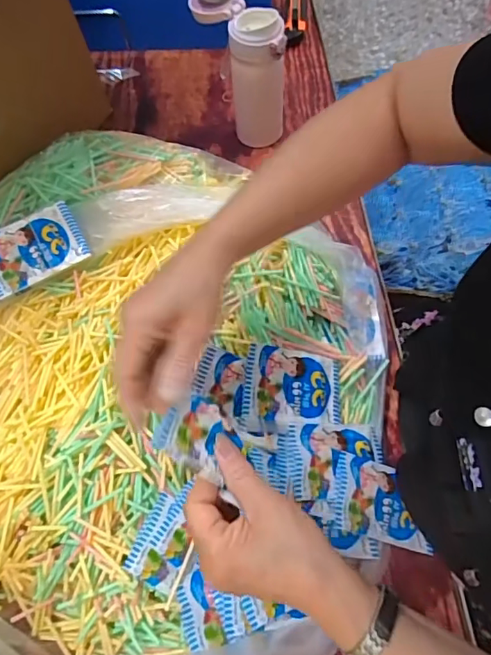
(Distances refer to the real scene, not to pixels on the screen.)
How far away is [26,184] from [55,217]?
7.4 cm

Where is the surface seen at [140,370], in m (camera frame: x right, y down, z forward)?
(-0.074, 0.027, 0.342)

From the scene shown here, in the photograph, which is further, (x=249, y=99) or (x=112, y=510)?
(x=249, y=99)

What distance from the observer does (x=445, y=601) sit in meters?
0.469

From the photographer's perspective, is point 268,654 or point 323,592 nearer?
point 323,592

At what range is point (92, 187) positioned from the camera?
1.775 feet

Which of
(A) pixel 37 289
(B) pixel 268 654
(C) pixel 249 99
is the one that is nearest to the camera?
(B) pixel 268 654

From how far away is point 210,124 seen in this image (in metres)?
0.701

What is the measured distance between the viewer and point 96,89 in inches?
27.22

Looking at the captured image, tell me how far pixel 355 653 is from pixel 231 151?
58.2 centimetres

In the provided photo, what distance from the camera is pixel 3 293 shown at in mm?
511

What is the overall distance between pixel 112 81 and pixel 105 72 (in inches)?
0.69

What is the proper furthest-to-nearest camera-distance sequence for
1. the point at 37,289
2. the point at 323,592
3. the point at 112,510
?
1. the point at 37,289
2. the point at 112,510
3. the point at 323,592

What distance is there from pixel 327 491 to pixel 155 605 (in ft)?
0.576

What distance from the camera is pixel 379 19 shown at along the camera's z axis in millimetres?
1698

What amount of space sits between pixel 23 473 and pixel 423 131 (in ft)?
1.530

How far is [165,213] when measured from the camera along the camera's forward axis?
1.660 feet

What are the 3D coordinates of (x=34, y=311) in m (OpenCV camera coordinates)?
(-0.234, -0.022, 0.531)

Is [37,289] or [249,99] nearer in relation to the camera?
[37,289]

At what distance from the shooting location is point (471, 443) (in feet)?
0.995

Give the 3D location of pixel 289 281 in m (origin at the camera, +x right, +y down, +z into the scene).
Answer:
(0.047, -0.053, 0.518)

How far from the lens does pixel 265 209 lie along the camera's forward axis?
0.352m

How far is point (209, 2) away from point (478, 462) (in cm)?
55.2
